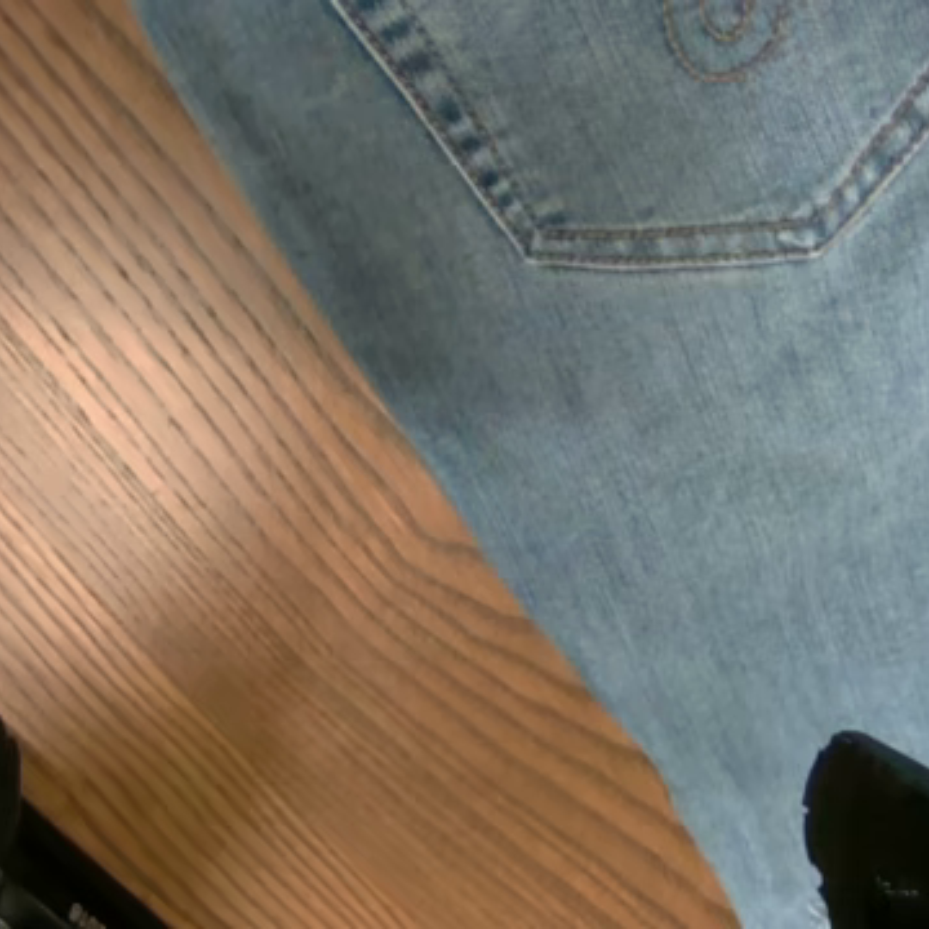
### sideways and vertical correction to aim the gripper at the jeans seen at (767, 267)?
0.084 meters to the right, 0.027 meters up.

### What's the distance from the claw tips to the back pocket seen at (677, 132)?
About 0.154 meters.

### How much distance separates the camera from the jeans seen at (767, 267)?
About 0.200 meters.

